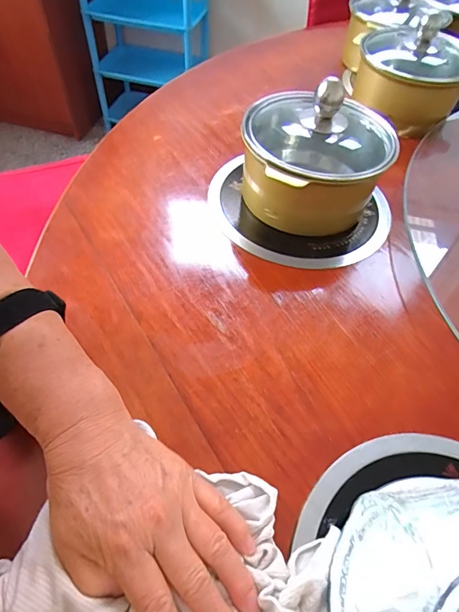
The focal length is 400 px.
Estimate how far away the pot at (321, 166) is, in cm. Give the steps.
Endpoints: (244, 154), (399, 154)
Actual size: about 17.1 cm
Size in pixels = 399 - 244 = 155 px
Distance from the camera = focal length * actual size / size in pixels = 400 * 17.1 / 155 = 44.1 cm
